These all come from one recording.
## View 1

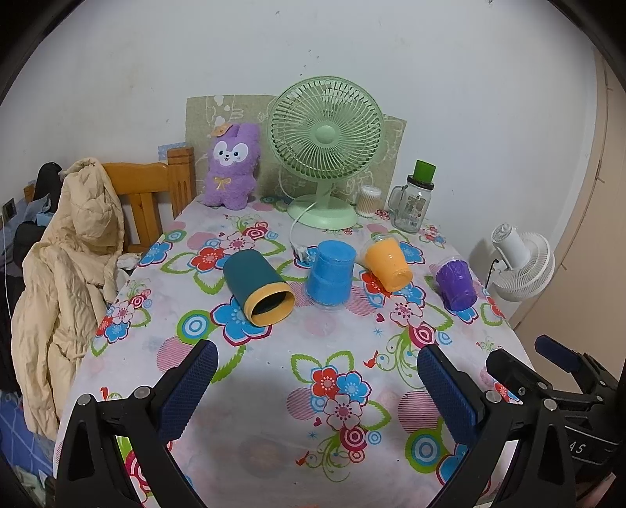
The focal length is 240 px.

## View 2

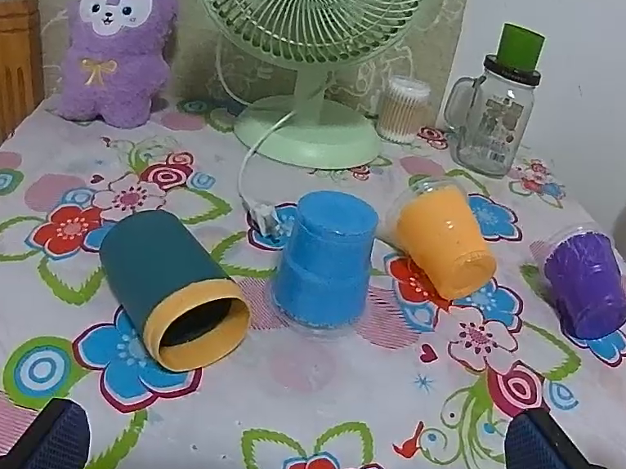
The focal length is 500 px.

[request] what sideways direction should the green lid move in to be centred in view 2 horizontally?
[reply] left
